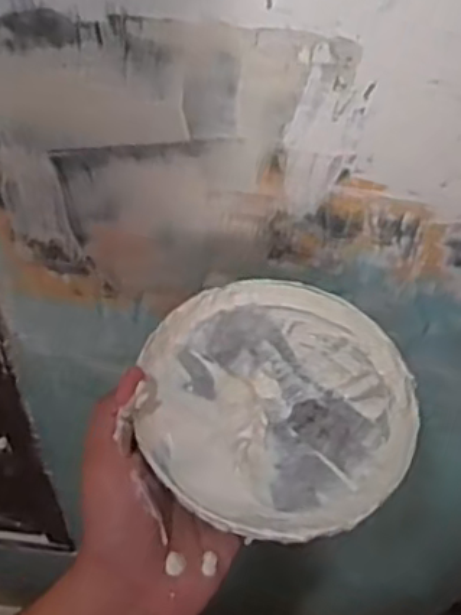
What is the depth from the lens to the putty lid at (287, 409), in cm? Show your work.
Edge pixels: (122, 415), (419, 413)
Real size across the line of sight ≈ 16.2 cm
Size in pixels = √((419 - 122)² + (415 - 413)²) = 297 px
Focal length ≈ 830 px
Distance from the camera = focal length × real size / size in pixels = 830 × 16.2 / 297 = 45.3 cm
